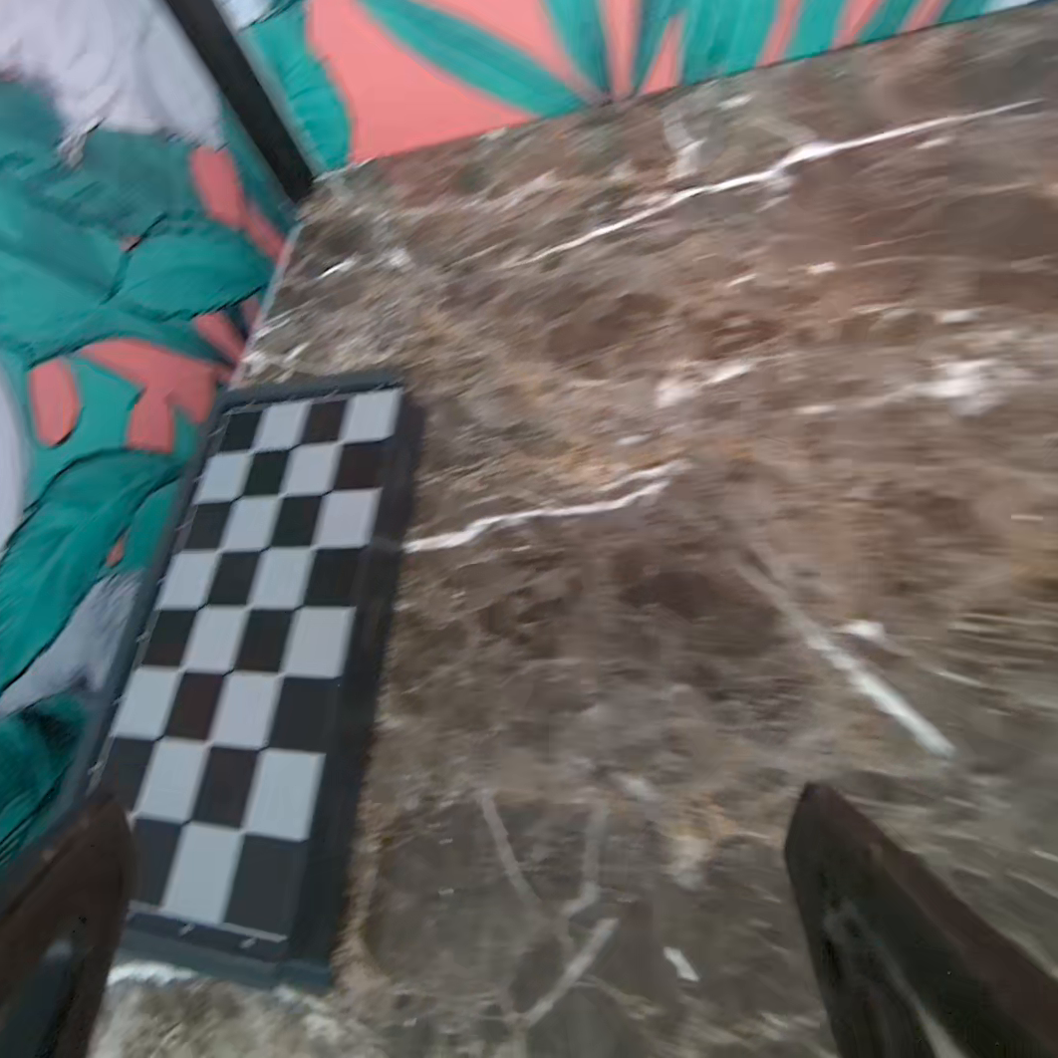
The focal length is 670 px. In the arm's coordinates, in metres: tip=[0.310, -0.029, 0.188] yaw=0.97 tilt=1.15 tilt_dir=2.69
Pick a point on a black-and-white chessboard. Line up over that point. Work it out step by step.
Black-and-white chessboard: at (246, 698)
Going straight down, the gripper lands at: (621, 923)
Gap right in the image ≈ -0.140 m
Gap up in the image ≈ 0.075 m
Image right, in the arm's axes = (cos(yaw), sin(yaw)) = (cos(0.97), sin(0.97)) = (0.565, 0.825)
Image up, in the arm's axes = (-sin(yaw), cos(yaw)) = (-0.825, 0.565)
Move = gap right × image right + gap up × image up = -0.140 × (0.565, 0.825) + 0.075 × (-0.825, 0.565) = (-0.141, -0.073) m
Target = tip + move = (0.310, -0.029) + (-0.141, -0.073) = (0.169, -0.102) m
Distance to move = √((-0.141)² + (-0.073)²) = 0.159 m
Lined up to begin with (within 0.02 m)? 0.159 ≥ 0.02, so no
